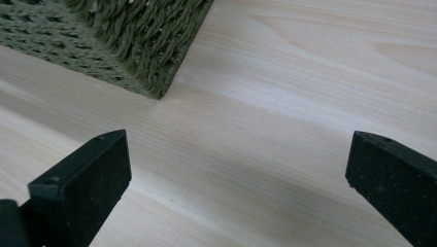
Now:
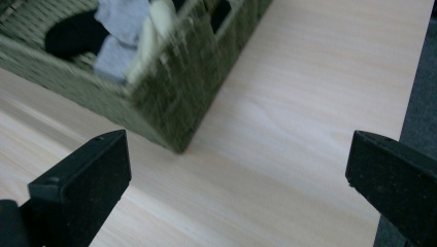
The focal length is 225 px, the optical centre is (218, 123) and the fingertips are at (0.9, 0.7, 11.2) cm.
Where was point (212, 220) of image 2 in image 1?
[208, 186]
